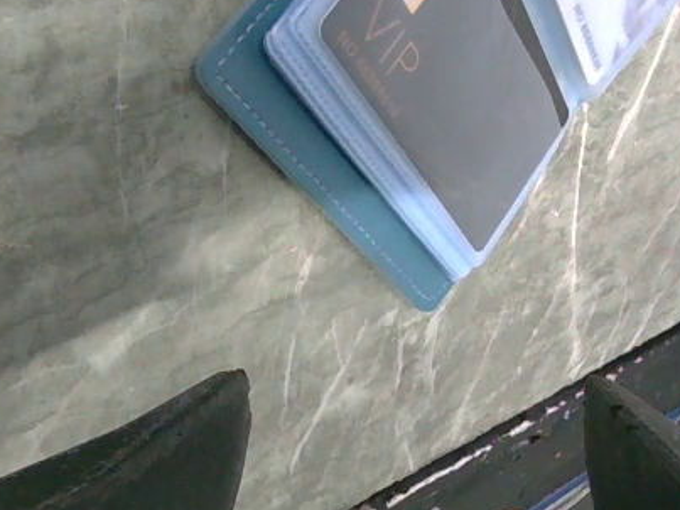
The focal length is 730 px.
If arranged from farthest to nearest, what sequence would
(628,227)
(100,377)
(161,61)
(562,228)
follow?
(628,227) → (562,228) → (100,377) → (161,61)

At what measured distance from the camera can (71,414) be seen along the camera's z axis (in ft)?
0.57

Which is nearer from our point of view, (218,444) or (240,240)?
(218,444)

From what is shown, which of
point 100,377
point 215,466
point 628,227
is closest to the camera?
point 215,466

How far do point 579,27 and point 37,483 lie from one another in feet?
0.58

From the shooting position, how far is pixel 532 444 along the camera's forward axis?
1.012 ft

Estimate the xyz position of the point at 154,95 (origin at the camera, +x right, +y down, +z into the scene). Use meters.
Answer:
(-0.037, -0.032, 0.157)

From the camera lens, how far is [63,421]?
0.572ft

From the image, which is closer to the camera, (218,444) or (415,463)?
(218,444)

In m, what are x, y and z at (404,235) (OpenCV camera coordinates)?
(0.017, -0.005, 0.192)

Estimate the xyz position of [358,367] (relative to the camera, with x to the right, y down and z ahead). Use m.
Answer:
(0.006, 0.035, 0.224)

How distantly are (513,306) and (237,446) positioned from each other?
0.475 ft

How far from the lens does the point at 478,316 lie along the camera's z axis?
0.819 ft

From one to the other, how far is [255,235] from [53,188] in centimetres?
4.8

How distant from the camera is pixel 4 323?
0.16 m

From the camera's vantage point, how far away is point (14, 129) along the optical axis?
0.14 metres

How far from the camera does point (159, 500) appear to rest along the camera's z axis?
0.342ft

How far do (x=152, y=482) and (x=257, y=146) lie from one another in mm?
92

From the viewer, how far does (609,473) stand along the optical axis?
116mm

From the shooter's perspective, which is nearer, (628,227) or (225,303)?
(225,303)

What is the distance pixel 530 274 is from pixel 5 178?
0.564ft

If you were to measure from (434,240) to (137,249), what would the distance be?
7.4cm

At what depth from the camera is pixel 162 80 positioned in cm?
15.7
